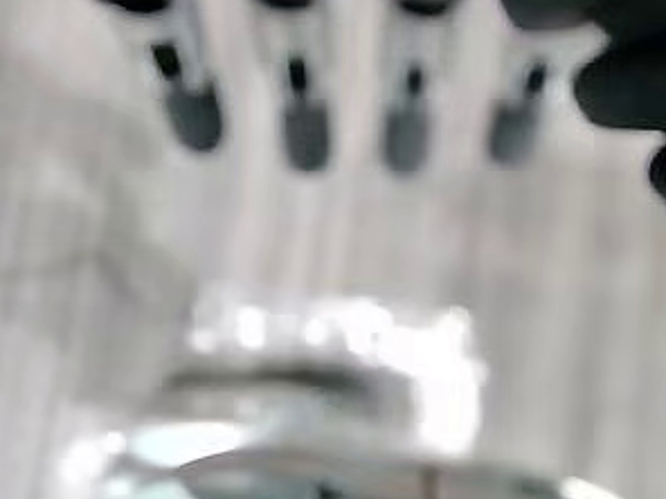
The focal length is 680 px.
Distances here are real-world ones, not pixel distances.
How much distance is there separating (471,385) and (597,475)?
152 millimetres

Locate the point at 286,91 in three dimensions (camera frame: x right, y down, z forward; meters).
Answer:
(-0.011, -0.039, 0.173)

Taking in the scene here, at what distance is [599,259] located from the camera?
656mm

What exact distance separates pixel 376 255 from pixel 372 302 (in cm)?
4.3

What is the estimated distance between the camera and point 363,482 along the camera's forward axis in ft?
0.667

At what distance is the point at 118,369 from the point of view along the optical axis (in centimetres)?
57.9

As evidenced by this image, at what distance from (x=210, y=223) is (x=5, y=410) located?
0.234 m

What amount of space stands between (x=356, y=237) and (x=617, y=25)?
55.5 centimetres

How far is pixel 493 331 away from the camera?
632 millimetres

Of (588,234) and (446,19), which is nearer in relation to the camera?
(446,19)

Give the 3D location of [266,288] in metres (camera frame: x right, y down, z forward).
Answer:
(-0.058, 0.036, 0.604)

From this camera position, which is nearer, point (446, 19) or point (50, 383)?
point (446, 19)

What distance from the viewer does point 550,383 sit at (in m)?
0.636

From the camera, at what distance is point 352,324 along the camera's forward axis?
61.2 cm

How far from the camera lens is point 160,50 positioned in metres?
0.140

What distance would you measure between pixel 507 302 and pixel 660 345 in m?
0.161

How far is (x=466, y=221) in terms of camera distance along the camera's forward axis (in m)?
0.638

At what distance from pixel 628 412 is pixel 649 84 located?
2.157ft

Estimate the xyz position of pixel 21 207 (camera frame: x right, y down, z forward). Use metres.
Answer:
(-0.265, -0.035, 0.585)

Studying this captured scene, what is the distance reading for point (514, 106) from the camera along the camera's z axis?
7.65 inches
